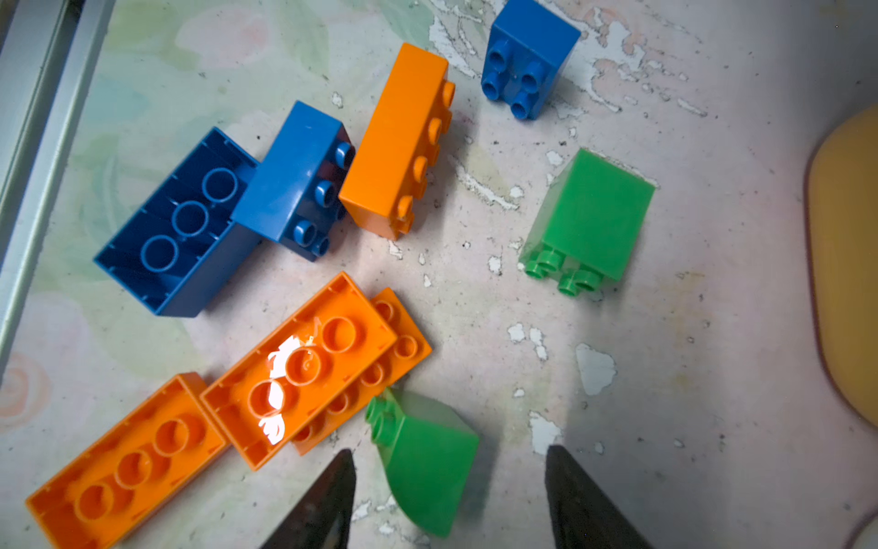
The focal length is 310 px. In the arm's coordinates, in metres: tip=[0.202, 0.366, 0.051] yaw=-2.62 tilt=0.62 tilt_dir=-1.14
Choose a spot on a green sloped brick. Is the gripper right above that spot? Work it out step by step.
Green sloped brick: at (430, 475)
Spot straight below the gripper: (442, 456)
Gap right in the picture ≈ -0.004 m
Gap up in the picture ≈ -0.005 m
Picture right, in the arm's axes = (cos(yaw), sin(yaw)) = (cos(-2.62), sin(-2.62)) = (-0.867, -0.498)
Picture up, in the arm's axes = (-sin(yaw), cos(yaw)) = (0.498, -0.867)
Move = gap right × picture right + gap up × picture up = -0.004 × (-0.867, -0.498) + (-0.005) × (0.498, -0.867) = (0.001, 0.006) m
New position = tip + move = (0.202, 0.366) + (0.001, 0.006) = (0.203, 0.372) m
Length of the move = √(0.001² + 0.006²) = 0.006 m
Lined up (within 0.02 m)? 0.006 < 0.02, so yes
